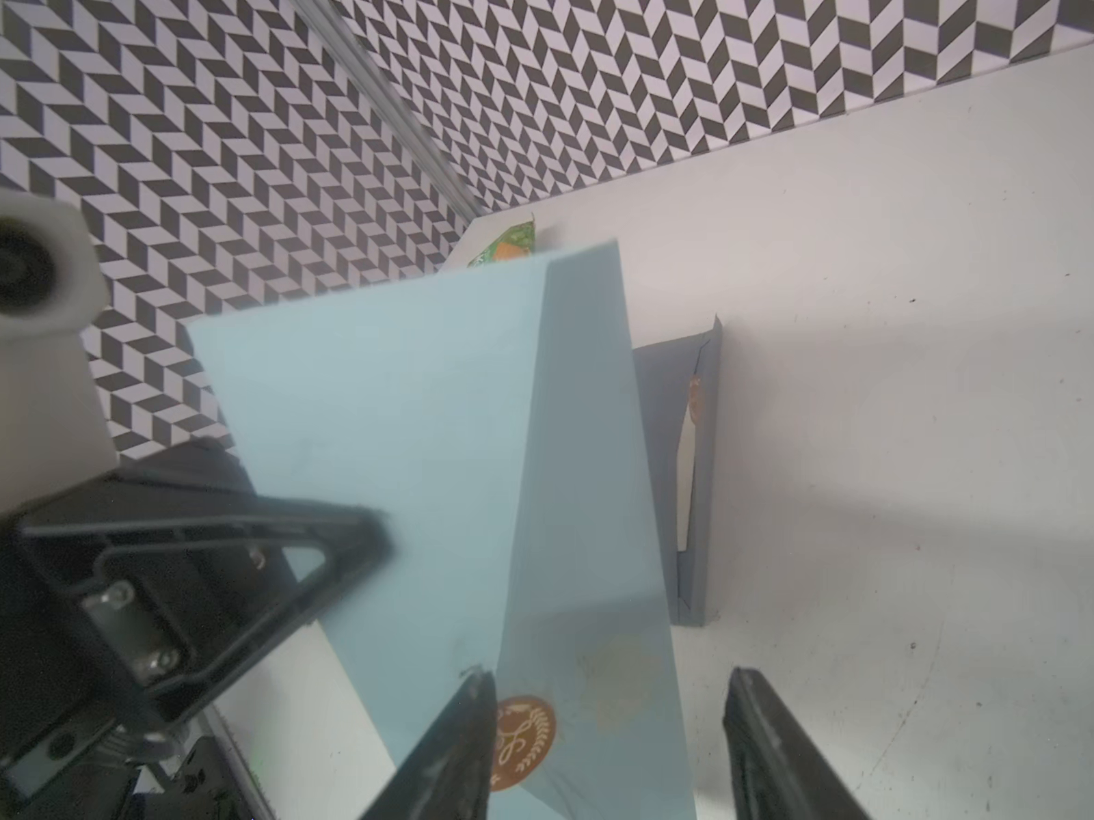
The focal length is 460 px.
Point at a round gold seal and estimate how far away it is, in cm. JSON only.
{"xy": [522, 737], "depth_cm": 12.1}
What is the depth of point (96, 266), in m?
0.135
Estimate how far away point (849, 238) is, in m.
0.348
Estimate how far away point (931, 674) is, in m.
0.200
